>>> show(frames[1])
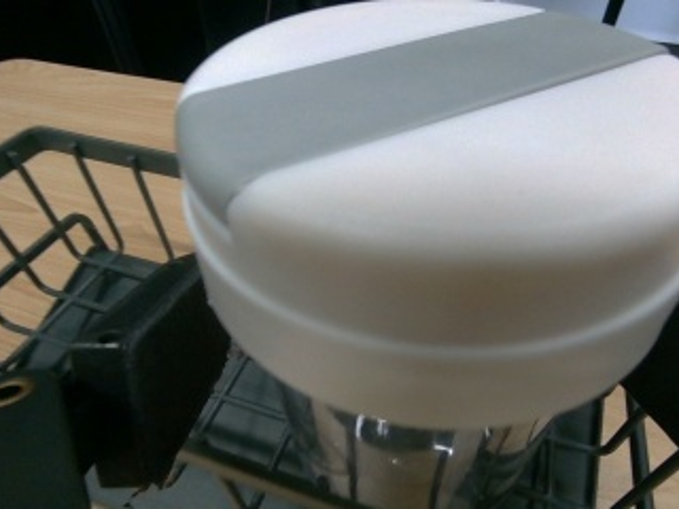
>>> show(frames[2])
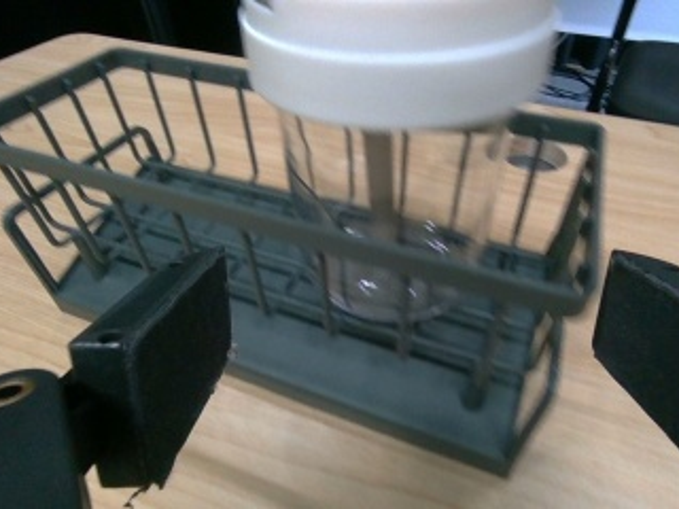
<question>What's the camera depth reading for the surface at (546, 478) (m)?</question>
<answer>0.173 m</answer>
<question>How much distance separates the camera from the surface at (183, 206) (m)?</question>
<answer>0.158 m</answer>
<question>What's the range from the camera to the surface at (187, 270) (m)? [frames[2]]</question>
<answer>0.083 m</answer>
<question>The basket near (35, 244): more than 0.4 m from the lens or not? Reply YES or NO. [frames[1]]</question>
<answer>NO</answer>
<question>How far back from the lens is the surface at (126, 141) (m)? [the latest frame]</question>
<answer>0.255 m</answer>
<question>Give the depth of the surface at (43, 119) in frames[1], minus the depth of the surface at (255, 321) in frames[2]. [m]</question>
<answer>0.191 m</answer>
